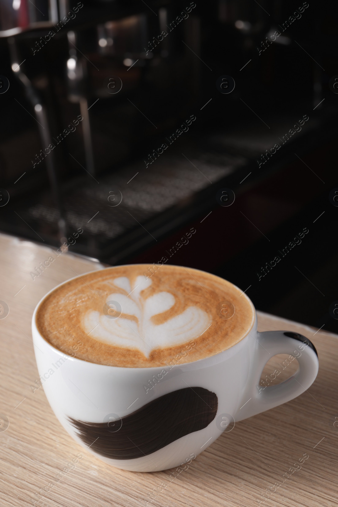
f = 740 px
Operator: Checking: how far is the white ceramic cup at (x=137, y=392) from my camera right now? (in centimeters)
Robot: About 30.2 centimeters.
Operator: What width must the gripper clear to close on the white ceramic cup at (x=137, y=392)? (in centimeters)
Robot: About 9.2 centimeters.
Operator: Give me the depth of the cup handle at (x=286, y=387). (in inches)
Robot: About 13.4 inches.
